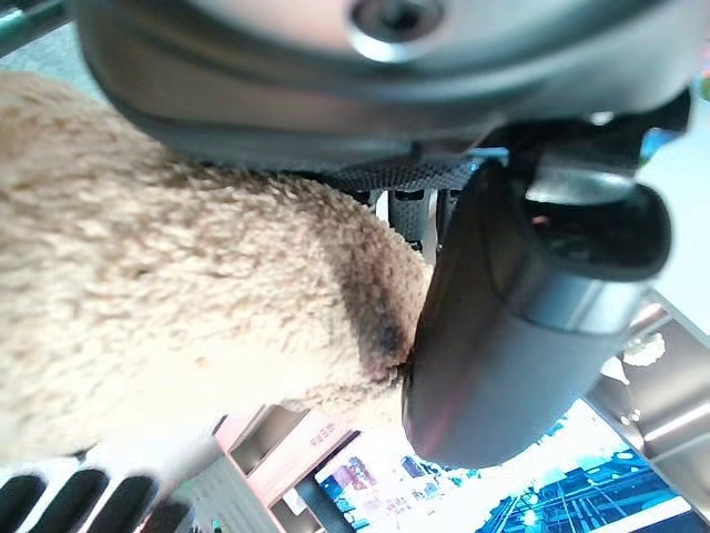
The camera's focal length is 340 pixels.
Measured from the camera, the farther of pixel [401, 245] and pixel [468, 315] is pixel [401, 245].
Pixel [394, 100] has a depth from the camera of 5 cm.
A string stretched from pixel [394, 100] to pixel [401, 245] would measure 4 cm.
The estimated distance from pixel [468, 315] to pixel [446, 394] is 2 cm.
